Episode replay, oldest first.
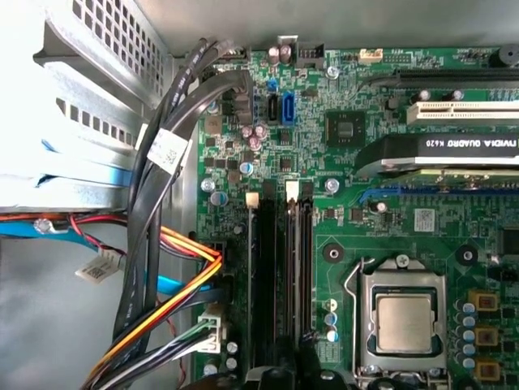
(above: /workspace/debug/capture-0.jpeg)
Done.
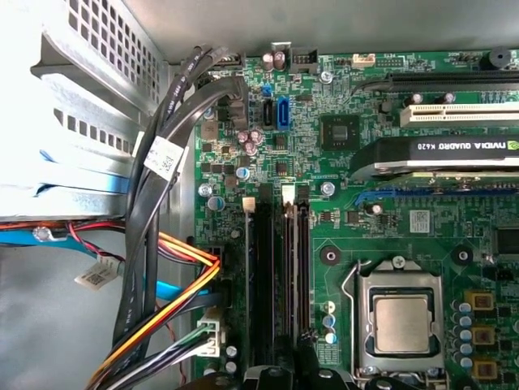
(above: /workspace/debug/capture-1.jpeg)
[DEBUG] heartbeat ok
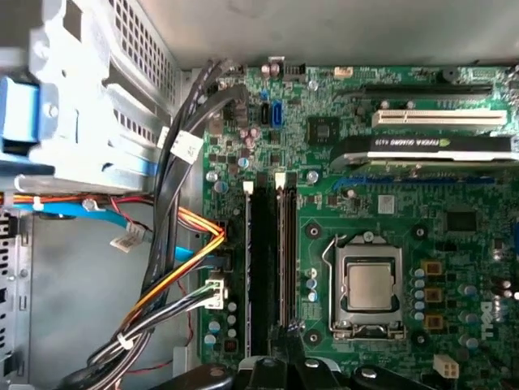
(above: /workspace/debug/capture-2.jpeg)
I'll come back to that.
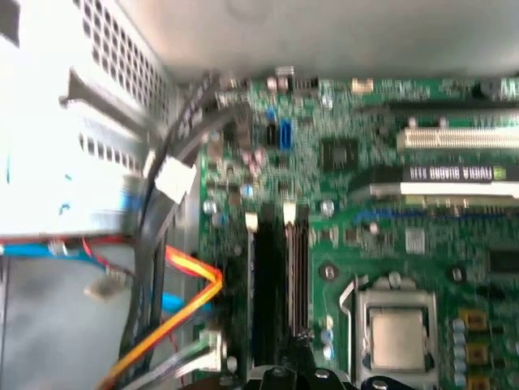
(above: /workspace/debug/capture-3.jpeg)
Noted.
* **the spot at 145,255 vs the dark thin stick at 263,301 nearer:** the spot at 145,255
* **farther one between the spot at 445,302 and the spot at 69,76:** the spot at 445,302
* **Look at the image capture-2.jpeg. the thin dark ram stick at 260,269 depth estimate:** 22 centimeters
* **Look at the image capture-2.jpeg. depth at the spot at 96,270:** 24 centimeters
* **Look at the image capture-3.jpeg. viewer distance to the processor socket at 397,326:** 18 centimeters
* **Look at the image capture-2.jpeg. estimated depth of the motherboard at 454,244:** 22 centimeters
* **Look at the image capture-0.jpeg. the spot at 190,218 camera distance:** 19 centimeters
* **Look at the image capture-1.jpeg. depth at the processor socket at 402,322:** 18 centimeters
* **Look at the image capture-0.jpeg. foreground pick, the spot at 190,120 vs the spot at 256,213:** the spot at 190,120
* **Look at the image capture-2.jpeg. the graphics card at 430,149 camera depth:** 16 centimeters
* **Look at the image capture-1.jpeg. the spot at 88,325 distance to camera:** 20 centimeters
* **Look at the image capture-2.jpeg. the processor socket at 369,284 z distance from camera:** 22 centimeters
